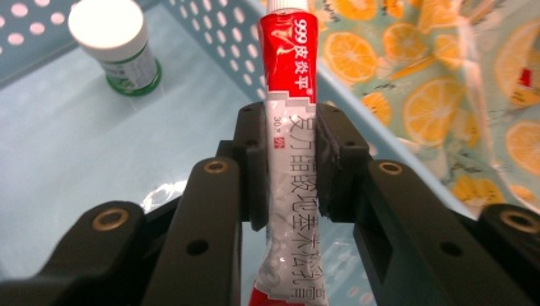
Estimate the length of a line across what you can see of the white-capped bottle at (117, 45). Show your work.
Actual size: about 3.4 cm
Edge pixels: (90, 55), (147, 36)
Apparent size = sqrt((147 - 90)^2 + (55 - 36)^2) = 60 px
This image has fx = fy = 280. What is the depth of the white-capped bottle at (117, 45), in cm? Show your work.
Depth = focal length * actual size / apparent size = 280 * 3.4 / 60 = 15.9 cm
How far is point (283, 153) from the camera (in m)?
0.09
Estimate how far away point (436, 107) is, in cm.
18.9
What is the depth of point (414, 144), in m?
0.20
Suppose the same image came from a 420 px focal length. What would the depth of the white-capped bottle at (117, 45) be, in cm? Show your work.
Depth = focal length * actual size / apparent size = 420 * 3.4 / 60 = 23.8 cm
